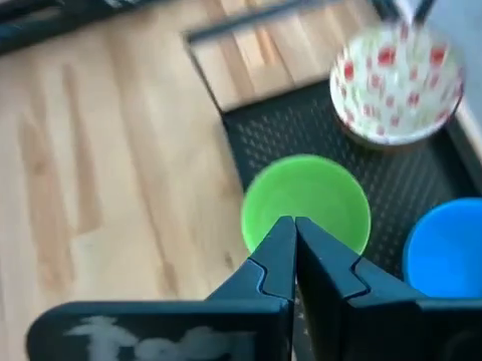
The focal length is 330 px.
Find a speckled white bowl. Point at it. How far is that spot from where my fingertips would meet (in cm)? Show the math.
Where the fingertips would meet: pixel (301, 234), depth: about 10.9 cm
Speckled white bowl: pixel (397, 75), depth: about 34.8 cm
Forward = object depth - fingertip depth = 34.8 - 10.9 = 23.9 cm
Right of the fingertips: about 12.5 cm
Down from the fingertips: about -12.9 cm
Total distance = sqrt(forward^2 + right^2 + down^2) = sqrt(23.9^2 + 12.5^2 + (-12.9)^2) = 29.9 cm
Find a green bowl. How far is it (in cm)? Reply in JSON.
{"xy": [303, 187], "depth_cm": 35.1}
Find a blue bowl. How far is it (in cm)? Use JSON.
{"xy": [475, 254], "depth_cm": 31.5}
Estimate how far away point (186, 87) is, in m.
0.41
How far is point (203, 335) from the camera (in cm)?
3.6
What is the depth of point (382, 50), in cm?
33.3
